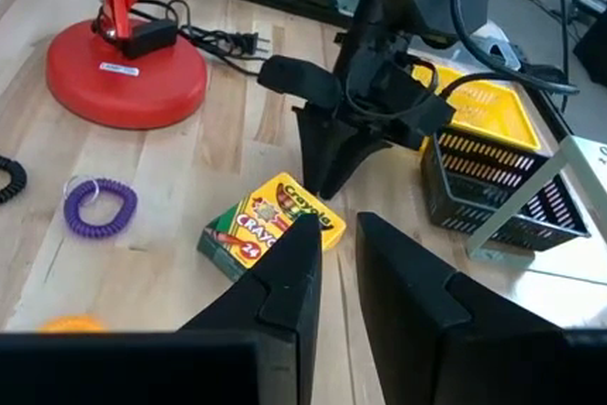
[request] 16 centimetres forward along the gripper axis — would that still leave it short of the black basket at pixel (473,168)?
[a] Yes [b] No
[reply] a
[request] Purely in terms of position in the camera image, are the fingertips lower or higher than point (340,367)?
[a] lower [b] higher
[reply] b
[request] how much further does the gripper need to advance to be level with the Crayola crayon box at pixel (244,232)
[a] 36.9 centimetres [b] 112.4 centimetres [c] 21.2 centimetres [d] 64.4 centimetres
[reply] c
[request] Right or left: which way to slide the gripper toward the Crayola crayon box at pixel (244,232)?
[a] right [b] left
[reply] b
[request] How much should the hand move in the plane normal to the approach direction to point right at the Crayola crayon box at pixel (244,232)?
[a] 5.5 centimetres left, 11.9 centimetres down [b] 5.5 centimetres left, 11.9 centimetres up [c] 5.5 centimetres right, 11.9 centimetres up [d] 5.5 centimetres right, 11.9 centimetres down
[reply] a
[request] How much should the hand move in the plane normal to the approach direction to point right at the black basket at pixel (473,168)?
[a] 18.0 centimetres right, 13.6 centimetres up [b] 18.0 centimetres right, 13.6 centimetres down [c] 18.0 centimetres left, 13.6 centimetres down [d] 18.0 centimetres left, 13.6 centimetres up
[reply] b
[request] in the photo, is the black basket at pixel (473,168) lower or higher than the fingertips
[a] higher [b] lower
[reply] a
